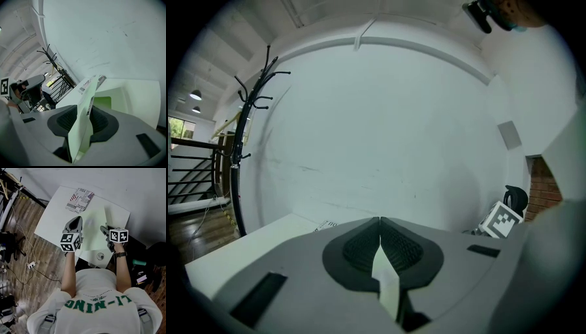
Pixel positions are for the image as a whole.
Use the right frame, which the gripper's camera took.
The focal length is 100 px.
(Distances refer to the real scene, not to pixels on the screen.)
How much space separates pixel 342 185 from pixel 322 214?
0.659 feet

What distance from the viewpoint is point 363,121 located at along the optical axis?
18.21 inches

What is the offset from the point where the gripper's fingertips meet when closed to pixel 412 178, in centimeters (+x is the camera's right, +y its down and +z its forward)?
(15.4, -0.2, 34.4)

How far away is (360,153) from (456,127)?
21.96 inches

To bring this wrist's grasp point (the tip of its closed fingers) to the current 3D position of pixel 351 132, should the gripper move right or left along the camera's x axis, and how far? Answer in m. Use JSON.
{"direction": "left", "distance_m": 0.138}

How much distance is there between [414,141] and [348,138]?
1.045 feet

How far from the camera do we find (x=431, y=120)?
46.2 centimetres

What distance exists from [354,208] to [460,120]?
2.547ft

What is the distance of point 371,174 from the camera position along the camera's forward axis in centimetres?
45.5

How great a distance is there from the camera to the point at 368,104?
465 mm

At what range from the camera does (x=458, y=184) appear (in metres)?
0.452

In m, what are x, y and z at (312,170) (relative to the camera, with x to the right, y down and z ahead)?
(-0.340, 0.016, 0.457)

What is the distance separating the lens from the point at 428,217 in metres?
0.449

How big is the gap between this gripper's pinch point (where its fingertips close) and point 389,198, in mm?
358

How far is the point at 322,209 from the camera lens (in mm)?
451

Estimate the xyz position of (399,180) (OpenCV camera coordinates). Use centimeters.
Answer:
(9.8, 6.3, 45.4)

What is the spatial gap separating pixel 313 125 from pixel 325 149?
6.59 inches

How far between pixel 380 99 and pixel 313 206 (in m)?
0.671

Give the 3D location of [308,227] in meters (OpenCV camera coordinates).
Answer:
(-0.344, 0.300, 0.384)

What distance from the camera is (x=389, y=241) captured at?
0.269ft

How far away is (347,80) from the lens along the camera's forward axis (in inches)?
18.55

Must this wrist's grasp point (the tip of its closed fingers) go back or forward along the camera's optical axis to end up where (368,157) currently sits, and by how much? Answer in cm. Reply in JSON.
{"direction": "forward", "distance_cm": 34.8}
